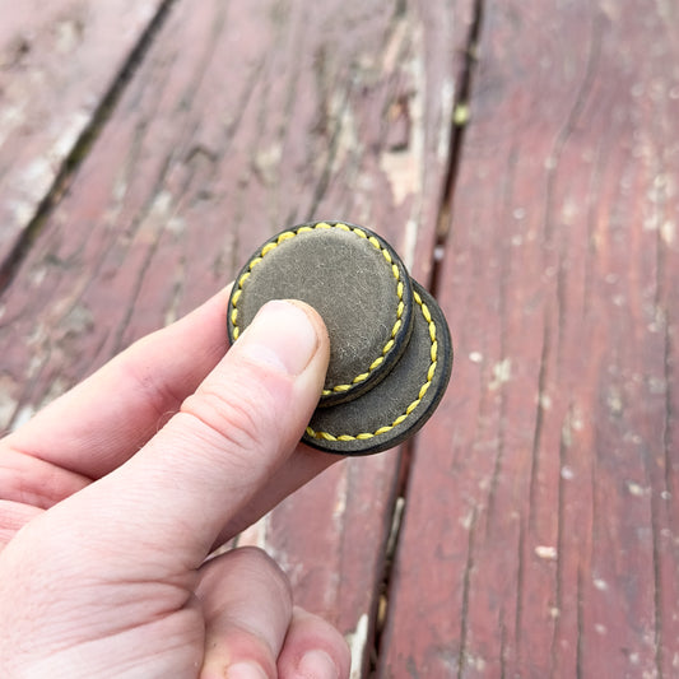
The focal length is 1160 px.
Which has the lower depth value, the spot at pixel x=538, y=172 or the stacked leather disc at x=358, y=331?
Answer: The stacked leather disc at x=358, y=331.
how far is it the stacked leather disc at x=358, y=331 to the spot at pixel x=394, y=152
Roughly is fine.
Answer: 0.11 m.
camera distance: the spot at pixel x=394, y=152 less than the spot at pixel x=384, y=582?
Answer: No.
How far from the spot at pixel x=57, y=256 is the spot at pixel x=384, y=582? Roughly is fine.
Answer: 0.14 m.
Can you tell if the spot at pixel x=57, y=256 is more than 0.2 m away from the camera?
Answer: Yes.
